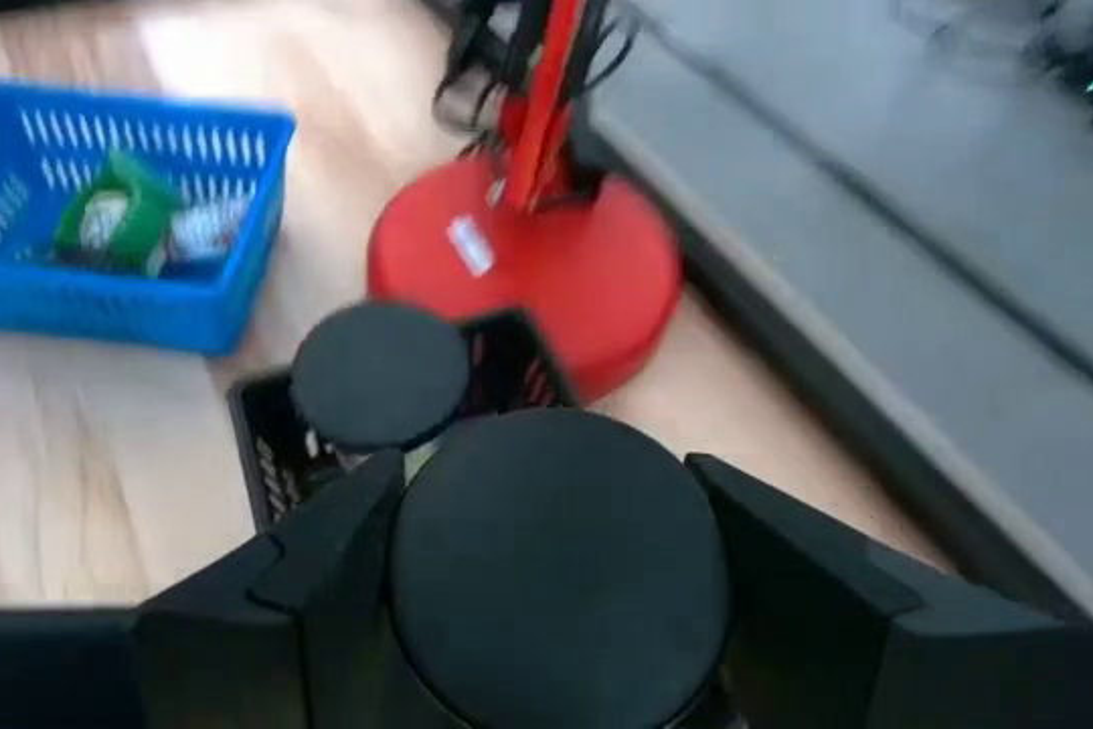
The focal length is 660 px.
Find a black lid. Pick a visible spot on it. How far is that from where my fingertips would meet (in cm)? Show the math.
Where the fingertips would meet: pixel (546, 482), depth ≈ 10.9 cm
Black lid: pixel (555, 551), depth ≈ 8.6 cm
Forward = object depth - fingertip depth = 8.6 - 10.9 = -2.3 cm
Right of the fingertips ≈ -0.1 cm
Down from the fingertips ≈ 0.5 cm
Distance = sqrt(forward^2 + right^2 + down^2) = sqrt((-2.3)^2 + (-0.1)^2 + 0.5^2) = 2.4 cm
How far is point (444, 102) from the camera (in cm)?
40.7
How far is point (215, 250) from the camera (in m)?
0.30
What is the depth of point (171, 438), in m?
0.27
